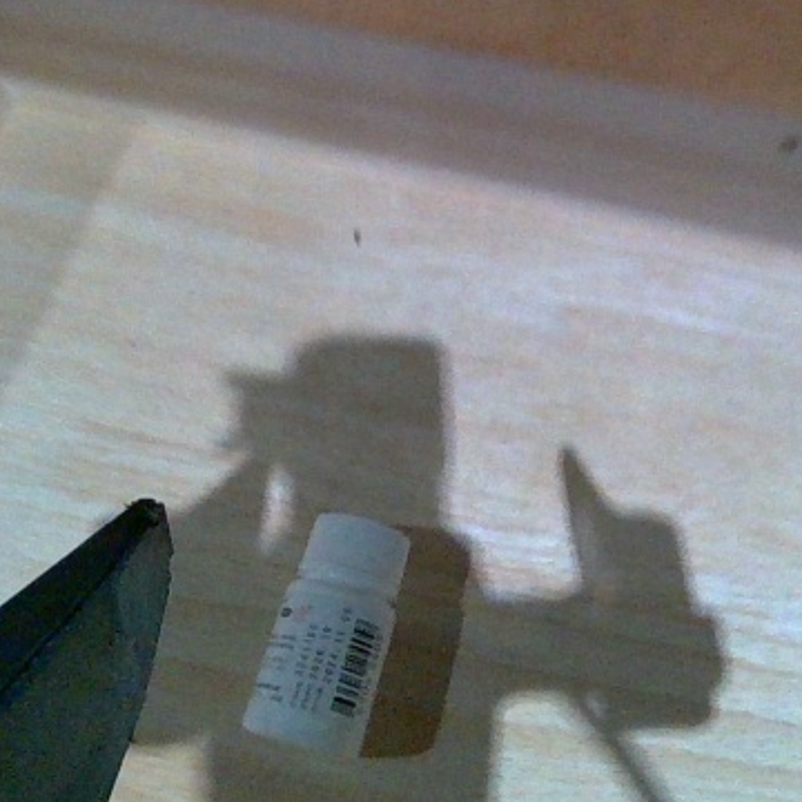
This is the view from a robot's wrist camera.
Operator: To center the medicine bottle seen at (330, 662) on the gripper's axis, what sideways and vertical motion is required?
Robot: 4 cm to the left, 10 cm down
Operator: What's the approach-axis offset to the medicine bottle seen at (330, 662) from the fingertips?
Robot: roughly 7 cm
